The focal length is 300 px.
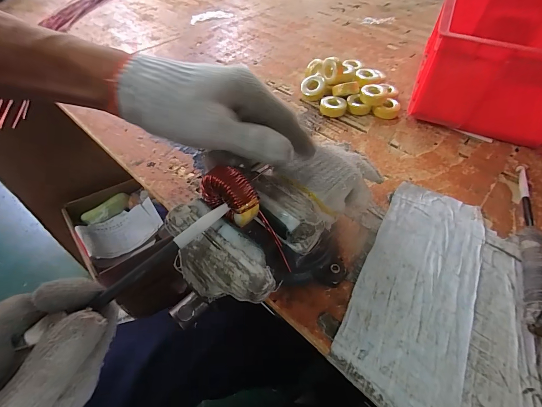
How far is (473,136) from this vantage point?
0.52m

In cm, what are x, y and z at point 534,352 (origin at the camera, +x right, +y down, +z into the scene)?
(26.0, 14.7, 29.3)

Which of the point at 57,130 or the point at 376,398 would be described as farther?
the point at 57,130

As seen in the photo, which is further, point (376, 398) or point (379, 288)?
point (379, 288)

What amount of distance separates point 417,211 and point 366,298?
0.520ft

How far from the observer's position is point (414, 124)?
549 millimetres

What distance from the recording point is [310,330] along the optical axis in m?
0.31

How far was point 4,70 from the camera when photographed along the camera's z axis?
22.6 cm

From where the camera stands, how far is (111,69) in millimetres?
216

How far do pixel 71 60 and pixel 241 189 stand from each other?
0.16 meters

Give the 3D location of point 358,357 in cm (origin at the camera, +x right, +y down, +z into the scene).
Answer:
(8.5, 15.1, 29.0)

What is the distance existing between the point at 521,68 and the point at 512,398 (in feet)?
1.40

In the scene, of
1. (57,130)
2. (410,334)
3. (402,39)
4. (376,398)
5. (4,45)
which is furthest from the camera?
(57,130)

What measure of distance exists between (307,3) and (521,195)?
914mm

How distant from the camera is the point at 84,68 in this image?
0.720ft

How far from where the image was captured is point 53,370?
160 mm

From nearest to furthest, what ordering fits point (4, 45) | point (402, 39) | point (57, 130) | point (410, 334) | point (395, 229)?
point (4, 45) < point (410, 334) < point (395, 229) < point (402, 39) < point (57, 130)

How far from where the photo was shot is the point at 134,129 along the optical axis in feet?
1.74

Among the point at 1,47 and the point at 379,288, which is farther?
the point at 379,288

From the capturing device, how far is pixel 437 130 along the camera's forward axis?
0.54m

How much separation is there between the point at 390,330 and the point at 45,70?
0.38m

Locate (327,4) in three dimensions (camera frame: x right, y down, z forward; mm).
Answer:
(187, -656, 981)

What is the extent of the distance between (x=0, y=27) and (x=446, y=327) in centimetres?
46.5
